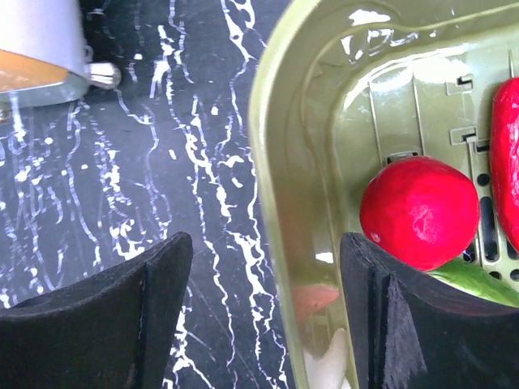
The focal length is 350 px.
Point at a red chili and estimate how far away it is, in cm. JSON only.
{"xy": [516, 111], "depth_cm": 22.6}
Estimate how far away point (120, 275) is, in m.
0.09
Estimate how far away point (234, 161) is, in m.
0.32
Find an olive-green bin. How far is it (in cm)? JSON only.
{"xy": [383, 70], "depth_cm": 25.9}
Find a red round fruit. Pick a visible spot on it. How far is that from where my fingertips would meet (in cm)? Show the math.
Where the fingertips would meet: at (264, 238), depth ≈ 14.9 cm
Red round fruit: at (421, 202), depth ≈ 20.7 cm
Forward = object depth − fingertip depth = 20.7 − 14.9 = 5.8 cm
Right of the fingertips ≈ 8.9 cm
Down from the fingertips ≈ -1.5 cm
Total distance = √(forward² + right² + down²) = √(5.8² + 8.9² + (-1.5)²) = 10.7 cm
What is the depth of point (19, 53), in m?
0.20
